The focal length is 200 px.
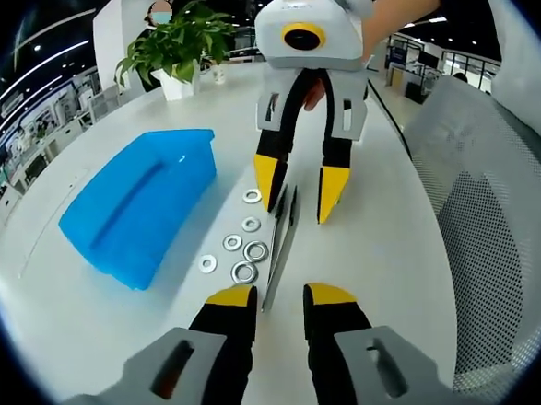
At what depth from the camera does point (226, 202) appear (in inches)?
7.29

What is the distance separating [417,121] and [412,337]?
32.8cm

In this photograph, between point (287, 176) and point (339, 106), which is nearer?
point (339, 106)

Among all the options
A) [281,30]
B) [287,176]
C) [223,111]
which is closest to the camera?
[281,30]

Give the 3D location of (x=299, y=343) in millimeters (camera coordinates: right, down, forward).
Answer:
(16, 87, 95)

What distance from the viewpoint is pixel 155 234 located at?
0.131 meters

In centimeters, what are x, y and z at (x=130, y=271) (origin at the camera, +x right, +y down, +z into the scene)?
(-9.8, 4.8, 10.4)

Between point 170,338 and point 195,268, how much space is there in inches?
3.46

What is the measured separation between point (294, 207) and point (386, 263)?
0.311ft

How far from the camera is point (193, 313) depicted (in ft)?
0.364

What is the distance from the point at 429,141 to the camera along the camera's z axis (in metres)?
0.220

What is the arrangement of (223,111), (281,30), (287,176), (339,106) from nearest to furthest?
(281,30), (339,106), (287,176), (223,111)

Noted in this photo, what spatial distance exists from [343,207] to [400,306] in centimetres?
10.3

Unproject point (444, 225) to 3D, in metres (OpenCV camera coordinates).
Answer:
(0.205, 0.029, 0.160)

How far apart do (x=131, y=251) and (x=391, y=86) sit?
6.040 m

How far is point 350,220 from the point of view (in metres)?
0.161

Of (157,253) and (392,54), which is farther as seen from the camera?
(392,54)

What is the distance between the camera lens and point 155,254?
13.1 centimetres

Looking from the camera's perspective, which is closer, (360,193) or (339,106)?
(339,106)

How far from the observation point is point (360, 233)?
0.493 feet

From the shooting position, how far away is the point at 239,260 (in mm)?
141

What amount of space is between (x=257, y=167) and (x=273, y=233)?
2.20 inches

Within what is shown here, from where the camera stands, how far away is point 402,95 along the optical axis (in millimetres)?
3661
